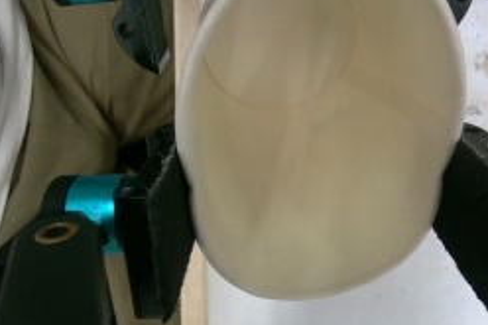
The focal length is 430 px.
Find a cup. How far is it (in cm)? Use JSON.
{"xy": [319, 123], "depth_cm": 12.8}
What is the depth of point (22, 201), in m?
0.32
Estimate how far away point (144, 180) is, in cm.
7.7
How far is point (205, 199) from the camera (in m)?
0.09
